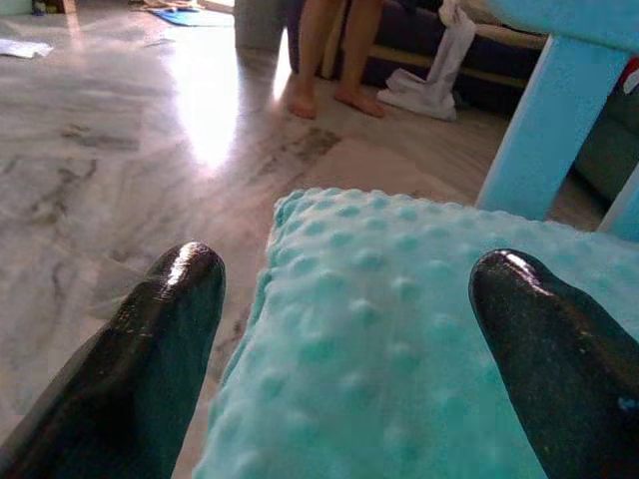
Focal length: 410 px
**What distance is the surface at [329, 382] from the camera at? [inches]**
5

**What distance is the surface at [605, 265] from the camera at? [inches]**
8

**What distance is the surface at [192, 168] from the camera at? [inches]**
37

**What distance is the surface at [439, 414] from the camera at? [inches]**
5

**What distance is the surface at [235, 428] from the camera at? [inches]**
5

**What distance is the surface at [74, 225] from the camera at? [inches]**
29

